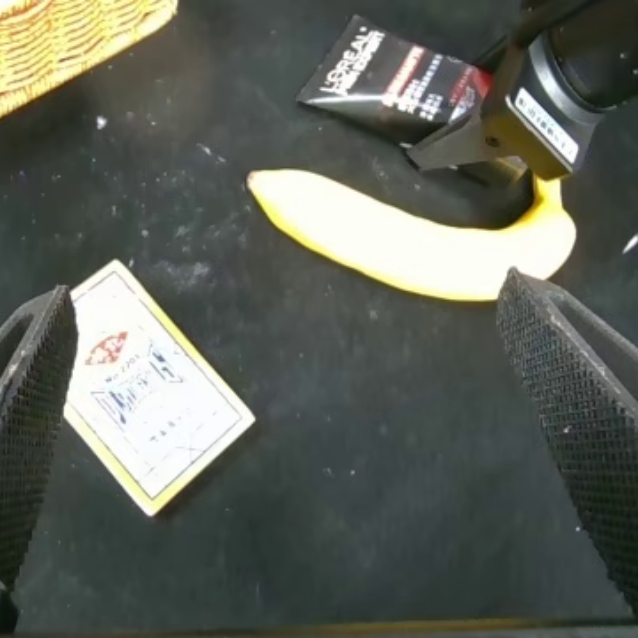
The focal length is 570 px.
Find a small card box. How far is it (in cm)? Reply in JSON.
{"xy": [155, 408], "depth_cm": 24.4}
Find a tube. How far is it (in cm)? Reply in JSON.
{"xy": [385, 80], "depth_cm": 31.5}
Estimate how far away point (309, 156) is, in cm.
31.4
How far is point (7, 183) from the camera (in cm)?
27.5
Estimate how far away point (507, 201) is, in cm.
33.3
